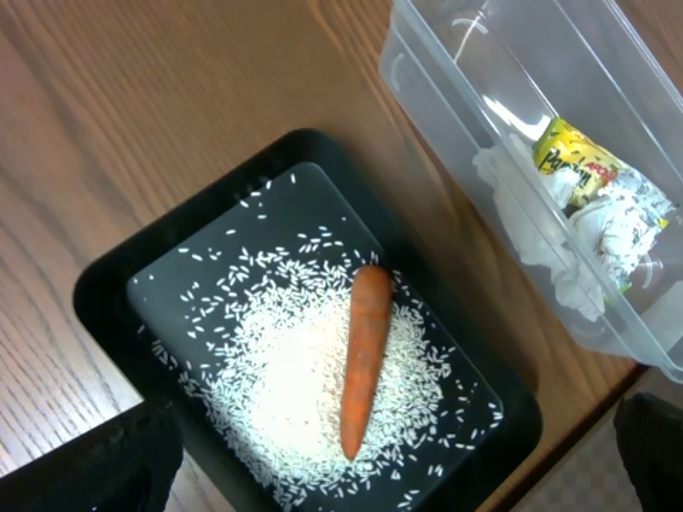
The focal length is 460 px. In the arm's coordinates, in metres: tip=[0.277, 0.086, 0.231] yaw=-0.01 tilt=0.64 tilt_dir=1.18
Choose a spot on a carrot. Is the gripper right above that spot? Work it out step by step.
Carrot: at (366, 357)
Spot straight below the gripper: (303, 347)
Gap right in the image ~ 0.040 m
Gap up in the image ~ -0.007 m
Image right, in the arm's axes = (cos(yaw), sin(yaw)) = (cos(-0.01), sin(-0.01)) = (1.000, -0.010)
Image up, in the arm's axes = (-sin(yaw), cos(yaw)) = (0.010, 1.000)
Move = gap right * image right + gap up * image up = 0.040 * (1.000, -0.010) + (-0.007) * (0.010, 1.000) = (0.040, -0.007) m
Goal = tip + move = (0.277, 0.086) + (0.040, -0.007) = (0.317, 0.079) m
Distance to move = sqrt(0.040**2 + (-0.007)**2) = 0.041 m
Lined up (within 0.02 m)? 0.041 >= 0.02, so no
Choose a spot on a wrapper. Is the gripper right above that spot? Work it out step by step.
Wrapper: at (578, 158)
Spot straight below the gripper: (303, 347)
Gap right in the image ~ 0.200 m
Gap up in the image ~ 0.143 m
Image right, in the arm's axes = (cos(yaw), sin(yaw)) = (cos(-0.01), sin(-0.01)) = (1.000, -0.010)
Image up, in the arm's axes = (-sin(yaw), cos(yaw)) = (0.010, 1.000)
Move = gap right * image right + gap up * image up = 0.200 * (1.000, -0.010) + 0.143 * (0.010, 1.000) = (0.201, 0.141) m
Goal = tip + move = (0.277, 0.086) + (0.201, 0.141) = (0.478, 0.227) m
Distance to move = sqrt(0.201**2 + 0.141**2) = 0.246 m
Lined up (within 0.02 m)? 0.246 >= 0.02, so no
